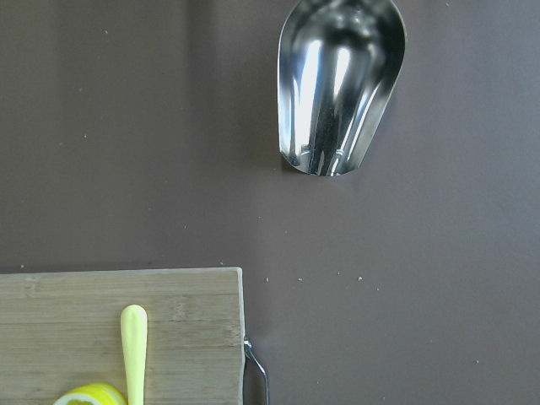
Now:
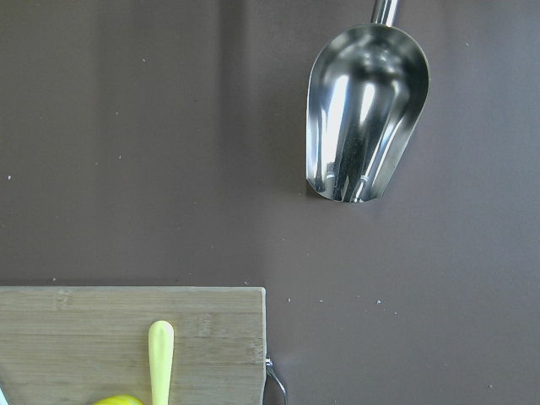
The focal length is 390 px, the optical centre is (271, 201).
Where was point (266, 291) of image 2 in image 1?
[242, 271]
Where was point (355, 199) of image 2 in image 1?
[331, 173]
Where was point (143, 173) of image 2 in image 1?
[109, 152]
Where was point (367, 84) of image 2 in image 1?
[341, 50]
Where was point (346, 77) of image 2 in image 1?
[319, 42]
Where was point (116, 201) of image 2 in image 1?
[82, 182]
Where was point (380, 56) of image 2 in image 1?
[354, 18]
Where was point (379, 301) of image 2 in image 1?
[360, 278]
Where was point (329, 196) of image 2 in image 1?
[305, 169]
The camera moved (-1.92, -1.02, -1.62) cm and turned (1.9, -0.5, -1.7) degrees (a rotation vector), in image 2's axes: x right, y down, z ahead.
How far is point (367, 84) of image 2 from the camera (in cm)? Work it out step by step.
Match in image 1: (341, 50)
Lens distortion: small
Without the rotation = (341, 50) rotated by (-1.9, 0.5, 1.7) degrees = (348, 67)
Parallax in x = 348 - 367 = -19 px
Pixels from centre = 348 - 271 = 77 px
Depth = (focal length * move right - pixels from centre * move ahead) / parallax = (390 * (-1.92) - 77 * (-1.62)) / (-19) = (-748.8 - (-124.74)) / (-19) = -624.06 / (-19) = 32.8 cm
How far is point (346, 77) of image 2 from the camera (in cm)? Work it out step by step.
Match in image 1: (319, 42)
Lens distortion: small
Without the rotation = (319, 42) rotated by (-1.9, 0.5, 1.7) degrees = (326, 58)
Parallax in x = 326 - 346 = -20 px
Pixels from centre = 326 - 271 = 55 px
Depth = (focal length * move right - pixels from centre * move ahead) / parallax = (390 * (-1.92) - 55 * (-1.62)) / (-20) = (-748.8 - (-89.1)) / (-20) = -659.7 / (-20) = 33.0 cm
